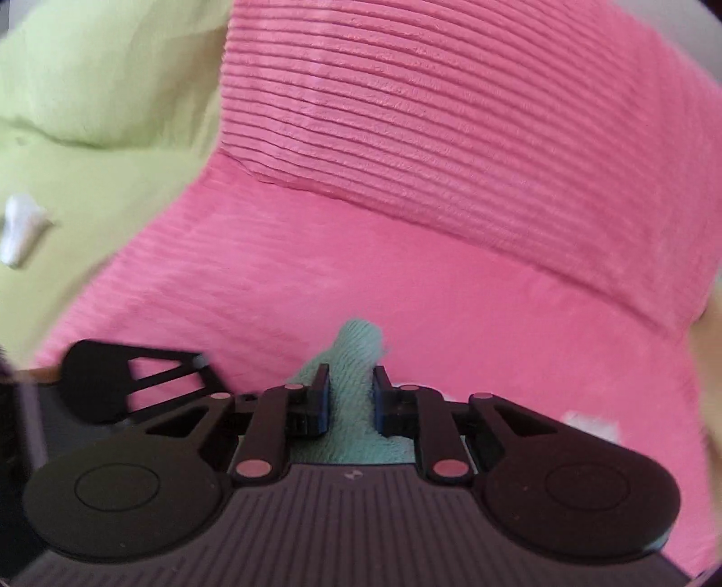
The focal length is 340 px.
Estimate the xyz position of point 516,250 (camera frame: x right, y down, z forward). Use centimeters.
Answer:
(20.8, -6.7, 41.5)

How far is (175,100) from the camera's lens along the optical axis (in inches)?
17.33

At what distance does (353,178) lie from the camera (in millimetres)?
415

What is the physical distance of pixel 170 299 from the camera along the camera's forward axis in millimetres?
288

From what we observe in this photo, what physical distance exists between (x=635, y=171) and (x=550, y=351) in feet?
0.900

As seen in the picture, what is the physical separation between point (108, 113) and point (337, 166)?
0.494m

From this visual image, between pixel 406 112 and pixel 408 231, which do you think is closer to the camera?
pixel 406 112

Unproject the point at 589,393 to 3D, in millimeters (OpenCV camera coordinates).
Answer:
(241, 98, 287)

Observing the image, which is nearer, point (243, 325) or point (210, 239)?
point (243, 325)

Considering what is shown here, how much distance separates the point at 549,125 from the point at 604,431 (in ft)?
1.138

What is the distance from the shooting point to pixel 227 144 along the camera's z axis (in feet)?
1.400

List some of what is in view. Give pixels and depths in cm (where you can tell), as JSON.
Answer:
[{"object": "cloth", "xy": [352, 379], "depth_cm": 12.5}, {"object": "lime-green cushion", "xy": [90, 100]}]

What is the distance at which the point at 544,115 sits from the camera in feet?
1.025

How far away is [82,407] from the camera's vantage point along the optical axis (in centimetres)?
10.7

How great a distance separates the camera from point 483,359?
0.985 feet

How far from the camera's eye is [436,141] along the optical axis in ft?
1.195

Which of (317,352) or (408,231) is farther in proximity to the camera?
(408,231)

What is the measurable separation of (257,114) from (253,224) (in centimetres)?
15.9
